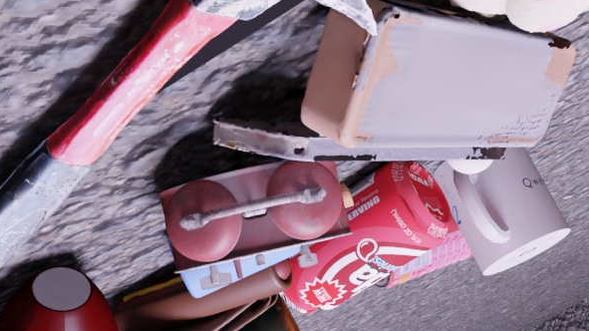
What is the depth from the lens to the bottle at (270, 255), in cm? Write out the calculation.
Opposite edges: (176, 271), (346, 220)
Real size across the view: about 12.6 cm
Apparent size = sqrt((346 - 176)^2 + (271 - 220)^2) = 177 px
Focal length: about 910 px
Depth = focal length * real size / apparent size = 910 * 12.6 / 177 = 64.8 cm
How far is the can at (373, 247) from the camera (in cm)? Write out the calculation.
Opposite edges: (283, 294), (444, 194)
Real size across the view: about 15.1 cm
Apparent size = sqrt((444 - 283)^2 + (294 - 194)^2) = 190 px
Depth = focal length * real size / apparent size = 910 * 15.1 / 190 = 72.3 cm
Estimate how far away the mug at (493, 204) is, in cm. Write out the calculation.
Opposite edges: (446, 162), (502, 271)
Real size across the view: about 10.4 cm
Apparent size = sqrt((502 - 446)^2 + (271 - 162)^2) = 123 px
Depth = focal length * real size / apparent size = 910 * 10.4 / 123 = 76.9 cm
